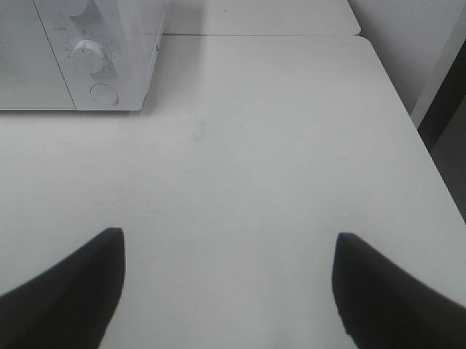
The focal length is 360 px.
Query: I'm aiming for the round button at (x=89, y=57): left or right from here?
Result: My answer: left.
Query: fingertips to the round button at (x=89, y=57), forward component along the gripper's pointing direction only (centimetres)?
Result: 35.8 cm in the pointing direction.
